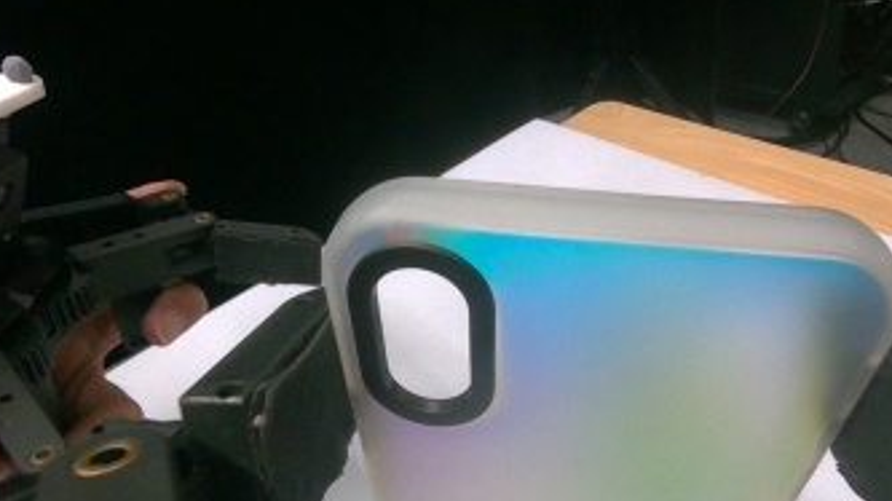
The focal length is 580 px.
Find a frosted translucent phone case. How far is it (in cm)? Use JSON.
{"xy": [601, 408], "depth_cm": 7.6}
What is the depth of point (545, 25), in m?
1.47
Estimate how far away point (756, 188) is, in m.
0.47
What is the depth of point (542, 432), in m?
0.08
